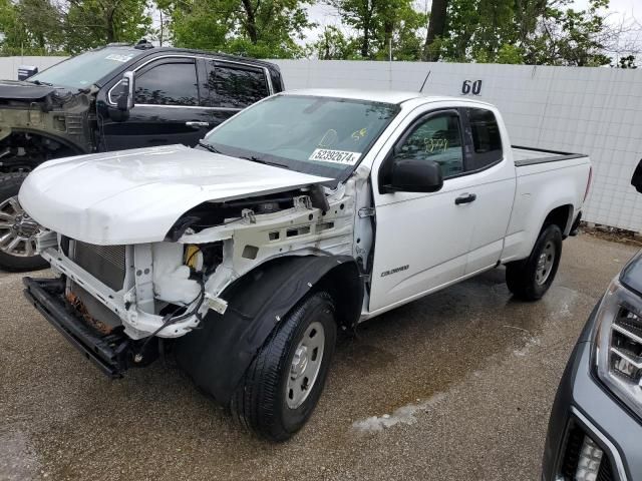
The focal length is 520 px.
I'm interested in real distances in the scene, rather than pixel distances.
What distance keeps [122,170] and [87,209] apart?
1.75ft

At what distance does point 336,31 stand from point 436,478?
2042 centimetres

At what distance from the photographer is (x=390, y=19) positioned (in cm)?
1947

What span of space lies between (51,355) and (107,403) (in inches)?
28.0

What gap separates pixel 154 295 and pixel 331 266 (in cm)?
89

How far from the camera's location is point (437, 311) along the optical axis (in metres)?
4.68

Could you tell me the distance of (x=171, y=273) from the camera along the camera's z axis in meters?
2.30

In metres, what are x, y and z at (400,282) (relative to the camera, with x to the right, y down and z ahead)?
(0.52, 0.27, 3.41)

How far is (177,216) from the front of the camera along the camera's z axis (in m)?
2.10

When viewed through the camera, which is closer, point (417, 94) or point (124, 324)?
point (124, 324)

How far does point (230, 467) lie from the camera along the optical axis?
8.33 ft

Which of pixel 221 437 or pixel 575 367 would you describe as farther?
pixel 221 437

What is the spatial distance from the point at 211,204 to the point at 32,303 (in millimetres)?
1335

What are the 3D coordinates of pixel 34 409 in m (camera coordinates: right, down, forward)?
(-1.55, 0.92, 2.84)

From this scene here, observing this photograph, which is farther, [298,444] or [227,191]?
[298,444]

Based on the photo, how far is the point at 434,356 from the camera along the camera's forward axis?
3850mm

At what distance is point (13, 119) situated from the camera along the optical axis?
14.8ft

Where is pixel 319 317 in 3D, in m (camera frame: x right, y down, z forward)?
(-0.01, 0.40, 2.75)

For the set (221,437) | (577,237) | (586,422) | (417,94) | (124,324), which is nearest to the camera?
(586,422)

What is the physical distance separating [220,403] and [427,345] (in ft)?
6.68

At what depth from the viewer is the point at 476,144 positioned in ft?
13.3

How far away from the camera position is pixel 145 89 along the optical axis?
5.48 metres

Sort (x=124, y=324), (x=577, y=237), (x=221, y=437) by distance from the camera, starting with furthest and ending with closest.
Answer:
(x=577, y=237) → (x=221, y=437) → (x=124, y=324)
